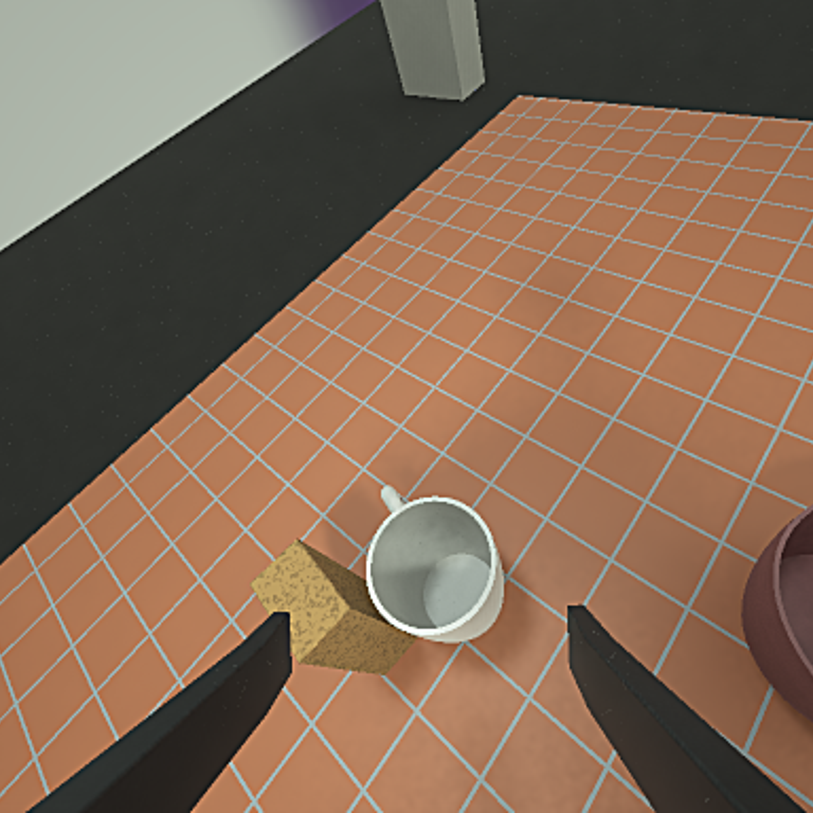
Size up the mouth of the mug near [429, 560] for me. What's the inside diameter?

7.0 centimetres.

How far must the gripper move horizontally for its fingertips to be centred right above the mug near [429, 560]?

5.7 centimetres.

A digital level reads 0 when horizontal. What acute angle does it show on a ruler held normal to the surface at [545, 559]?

90 degrees.

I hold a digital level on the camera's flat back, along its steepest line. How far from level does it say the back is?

38 degrees.

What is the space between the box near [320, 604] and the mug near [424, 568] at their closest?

0.5 centimetres.

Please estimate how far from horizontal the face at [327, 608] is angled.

0 degrees.

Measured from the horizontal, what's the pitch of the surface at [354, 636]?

90 degrees.

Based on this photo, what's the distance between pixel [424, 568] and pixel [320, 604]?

12.2 centimetres.

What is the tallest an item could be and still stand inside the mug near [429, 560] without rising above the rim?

9.3 centimetres.

